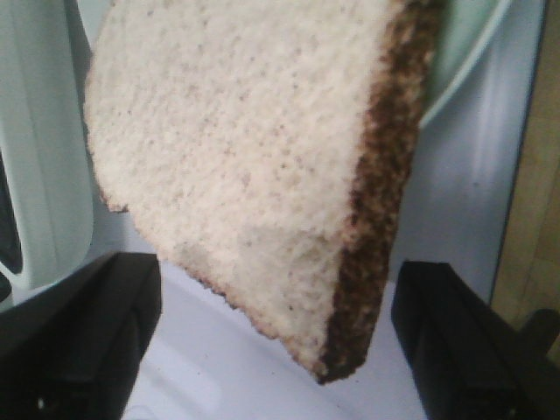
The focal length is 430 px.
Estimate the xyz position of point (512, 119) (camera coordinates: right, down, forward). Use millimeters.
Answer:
(57, -18, 106)

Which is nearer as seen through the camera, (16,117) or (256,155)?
(256,155)

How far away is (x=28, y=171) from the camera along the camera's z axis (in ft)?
0.676

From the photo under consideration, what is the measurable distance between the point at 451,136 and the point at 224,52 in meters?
0.066

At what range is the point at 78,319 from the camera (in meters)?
0.082

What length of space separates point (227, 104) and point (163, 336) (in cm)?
18.6

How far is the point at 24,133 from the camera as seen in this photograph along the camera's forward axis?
20.2cm

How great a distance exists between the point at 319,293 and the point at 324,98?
4.5 centimetres

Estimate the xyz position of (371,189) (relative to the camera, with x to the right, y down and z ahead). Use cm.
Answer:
(1.9, 0.0, 9.2)

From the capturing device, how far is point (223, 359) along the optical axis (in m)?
0.219

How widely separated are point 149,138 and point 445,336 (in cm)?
11.2

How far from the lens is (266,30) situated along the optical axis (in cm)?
10.7

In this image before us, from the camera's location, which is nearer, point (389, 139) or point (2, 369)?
point (2, 369)

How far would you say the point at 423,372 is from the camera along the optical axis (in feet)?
0.294

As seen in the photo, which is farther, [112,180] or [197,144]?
[112,180]

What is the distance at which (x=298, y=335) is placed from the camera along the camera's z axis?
10.7cm

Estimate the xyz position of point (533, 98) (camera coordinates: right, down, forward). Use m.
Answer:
(0.060, -0.022, 0.102)

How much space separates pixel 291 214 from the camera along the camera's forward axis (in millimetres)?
105

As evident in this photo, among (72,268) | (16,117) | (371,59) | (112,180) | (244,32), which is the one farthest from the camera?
(72,268)

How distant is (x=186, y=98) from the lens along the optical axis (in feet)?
0.432

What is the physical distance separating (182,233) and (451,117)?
8.9cm

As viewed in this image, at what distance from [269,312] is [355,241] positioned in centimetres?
3.5

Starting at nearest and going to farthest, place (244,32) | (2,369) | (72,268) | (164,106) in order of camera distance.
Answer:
1. (2,369)
2. (244,32)
3. (164,106)
4. (72,268)
